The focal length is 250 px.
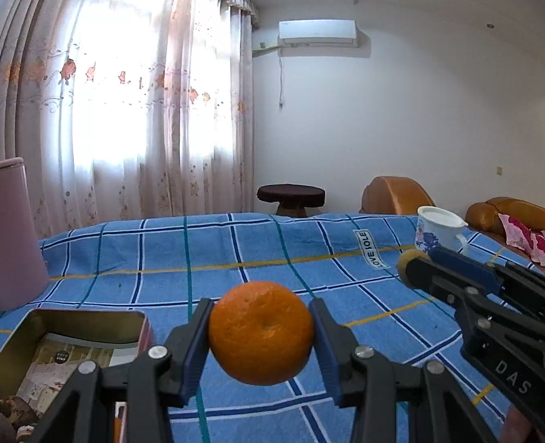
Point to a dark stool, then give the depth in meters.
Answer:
[291, 198], 2.089 meters

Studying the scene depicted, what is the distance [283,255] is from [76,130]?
102.5 cm

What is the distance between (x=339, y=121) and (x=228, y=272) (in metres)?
2.384

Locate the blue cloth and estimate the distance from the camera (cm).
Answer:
[260, 249], 39.6 cm

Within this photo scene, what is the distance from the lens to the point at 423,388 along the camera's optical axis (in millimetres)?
55

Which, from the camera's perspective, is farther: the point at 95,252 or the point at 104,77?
the point at 104,77

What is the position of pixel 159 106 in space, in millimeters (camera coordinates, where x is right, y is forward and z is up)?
(-622, 1188, 659)

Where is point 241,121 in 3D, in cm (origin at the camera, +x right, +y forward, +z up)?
(-28.8, 223.8, 96.0)

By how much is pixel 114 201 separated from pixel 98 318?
1.086 m

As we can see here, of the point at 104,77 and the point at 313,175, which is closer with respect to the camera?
the point at 104,77

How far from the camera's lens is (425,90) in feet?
6.554

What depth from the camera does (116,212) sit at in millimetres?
1069

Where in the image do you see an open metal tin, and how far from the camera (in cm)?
(123, 322), 18.7 cm

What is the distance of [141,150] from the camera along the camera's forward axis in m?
1.211

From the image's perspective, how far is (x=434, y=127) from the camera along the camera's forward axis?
6.836 feet

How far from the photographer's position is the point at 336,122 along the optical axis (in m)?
2.344

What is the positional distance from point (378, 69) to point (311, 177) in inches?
56.08

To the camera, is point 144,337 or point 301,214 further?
point 301,214

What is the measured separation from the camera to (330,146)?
2.423 metres

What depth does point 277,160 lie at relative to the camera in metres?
2.580
